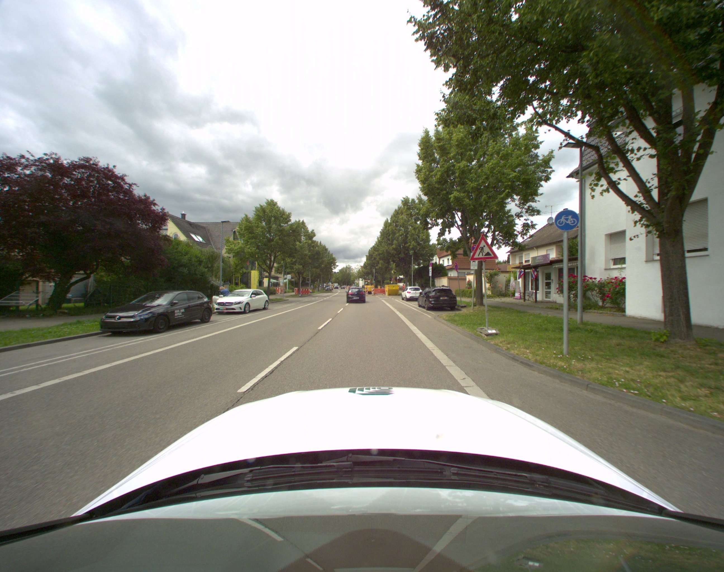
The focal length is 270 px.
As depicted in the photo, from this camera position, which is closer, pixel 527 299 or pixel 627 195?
pixel 627 195

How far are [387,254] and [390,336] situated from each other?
3322 centimetres

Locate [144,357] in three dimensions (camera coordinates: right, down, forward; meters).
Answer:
(-5.03, 1.62, 6.12)

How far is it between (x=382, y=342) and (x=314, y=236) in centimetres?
3763

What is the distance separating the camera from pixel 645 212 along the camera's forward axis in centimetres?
604

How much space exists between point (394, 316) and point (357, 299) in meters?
10.6

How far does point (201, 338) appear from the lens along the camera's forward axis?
27.0 feet

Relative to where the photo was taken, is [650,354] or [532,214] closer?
[650,354]

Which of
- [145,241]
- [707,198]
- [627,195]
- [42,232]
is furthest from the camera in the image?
[145,241]

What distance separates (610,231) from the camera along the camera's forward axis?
1320 cm

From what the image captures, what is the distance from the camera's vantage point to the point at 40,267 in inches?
481

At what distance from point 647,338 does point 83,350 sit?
13538mm

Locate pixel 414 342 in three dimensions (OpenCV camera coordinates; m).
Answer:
(1.29, 1.54, 7.32)

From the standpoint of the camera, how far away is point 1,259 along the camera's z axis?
1188 centimetres

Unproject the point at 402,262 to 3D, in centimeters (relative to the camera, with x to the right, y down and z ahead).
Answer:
(562, -349, 4337)

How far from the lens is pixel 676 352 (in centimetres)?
527

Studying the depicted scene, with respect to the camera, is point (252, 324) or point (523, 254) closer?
point (252, 324)

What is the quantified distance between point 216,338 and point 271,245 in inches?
767

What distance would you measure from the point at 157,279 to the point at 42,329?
1036 centimetres

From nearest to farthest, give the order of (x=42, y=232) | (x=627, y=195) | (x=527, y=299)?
(x=627, y=195), (x=42, y=232), (x=527, y=299)

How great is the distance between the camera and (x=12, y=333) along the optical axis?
8.29 meters

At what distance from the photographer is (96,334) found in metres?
9.01

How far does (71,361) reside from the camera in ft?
19.1
